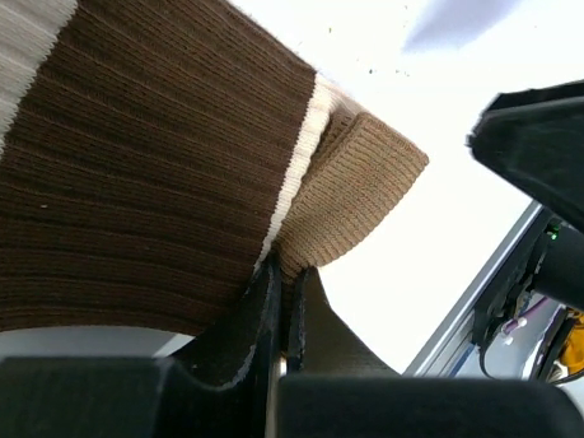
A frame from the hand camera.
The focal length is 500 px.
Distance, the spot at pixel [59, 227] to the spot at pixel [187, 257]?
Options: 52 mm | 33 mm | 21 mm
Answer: 33 mm
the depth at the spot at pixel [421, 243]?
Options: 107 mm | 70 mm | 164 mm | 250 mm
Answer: 250 mm
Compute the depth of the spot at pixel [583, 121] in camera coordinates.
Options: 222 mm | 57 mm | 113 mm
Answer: 113 mm
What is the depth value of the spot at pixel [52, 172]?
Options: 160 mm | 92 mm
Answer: 92 mm
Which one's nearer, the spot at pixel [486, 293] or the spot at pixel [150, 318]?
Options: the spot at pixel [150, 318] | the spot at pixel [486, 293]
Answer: the spot at pixel [150, 318]
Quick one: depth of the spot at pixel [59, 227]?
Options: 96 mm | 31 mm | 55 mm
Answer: 96 mm
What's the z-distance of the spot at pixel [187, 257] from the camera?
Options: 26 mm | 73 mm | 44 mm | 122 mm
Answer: 122 mm
